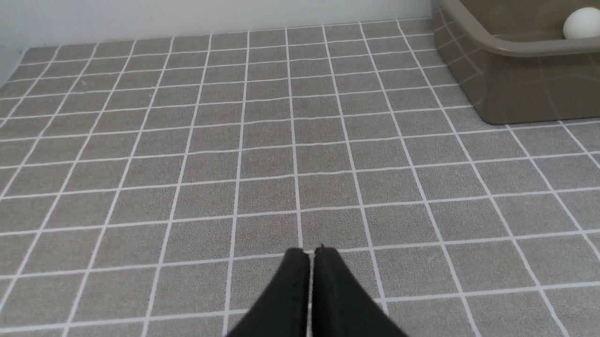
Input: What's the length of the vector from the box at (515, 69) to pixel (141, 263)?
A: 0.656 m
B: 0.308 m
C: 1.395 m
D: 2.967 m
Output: B
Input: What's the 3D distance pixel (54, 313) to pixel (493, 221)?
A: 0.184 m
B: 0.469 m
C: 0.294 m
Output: C
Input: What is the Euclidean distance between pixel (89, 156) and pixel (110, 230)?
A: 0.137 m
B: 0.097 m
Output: B
